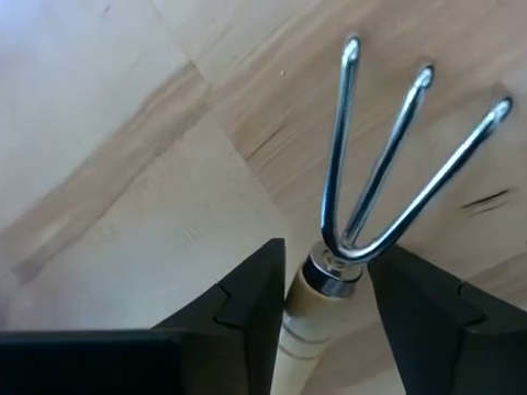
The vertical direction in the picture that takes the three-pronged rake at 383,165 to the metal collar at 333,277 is down.
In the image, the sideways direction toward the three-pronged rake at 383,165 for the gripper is right.
